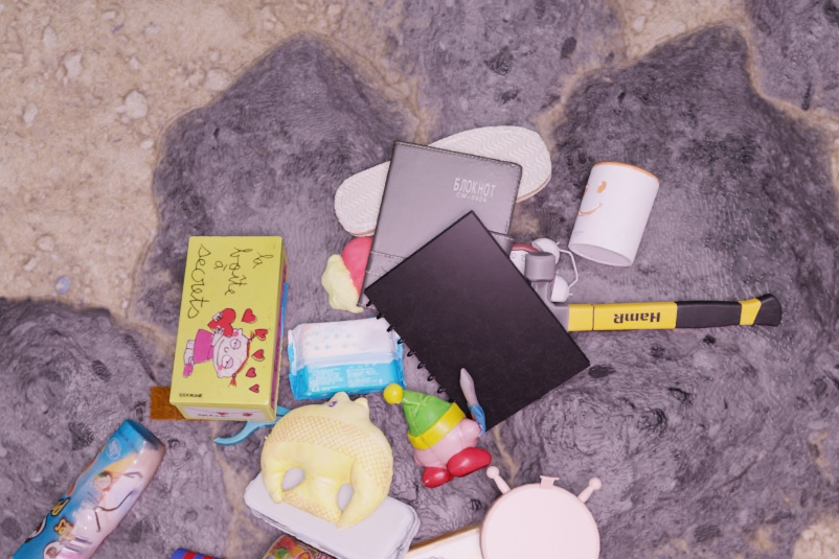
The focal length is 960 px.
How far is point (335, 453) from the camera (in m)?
1.094
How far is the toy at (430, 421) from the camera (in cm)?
114.0
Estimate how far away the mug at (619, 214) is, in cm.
116.6
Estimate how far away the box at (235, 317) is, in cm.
117.0
